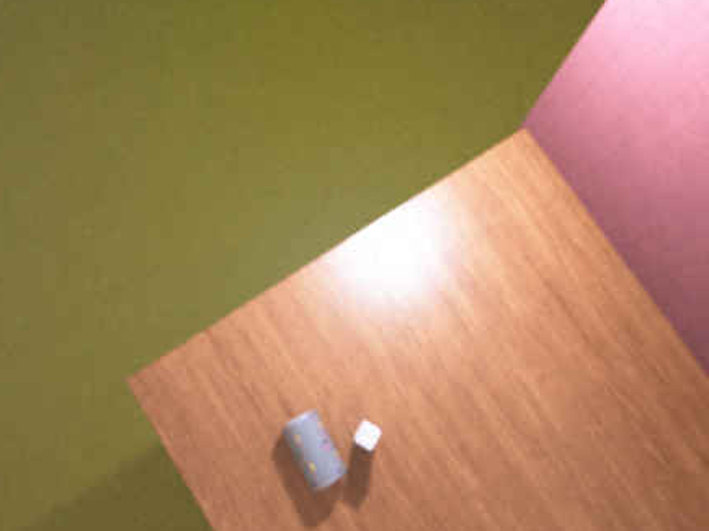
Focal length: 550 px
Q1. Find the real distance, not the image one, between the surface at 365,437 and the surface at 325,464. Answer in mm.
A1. ~85 millimetres

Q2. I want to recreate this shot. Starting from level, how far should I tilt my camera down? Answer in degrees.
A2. ~78°

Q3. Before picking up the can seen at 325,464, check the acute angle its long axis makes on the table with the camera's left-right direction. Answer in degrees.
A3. ~61°

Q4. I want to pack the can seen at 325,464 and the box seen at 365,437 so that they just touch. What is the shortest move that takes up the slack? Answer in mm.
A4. ~38 millimetres

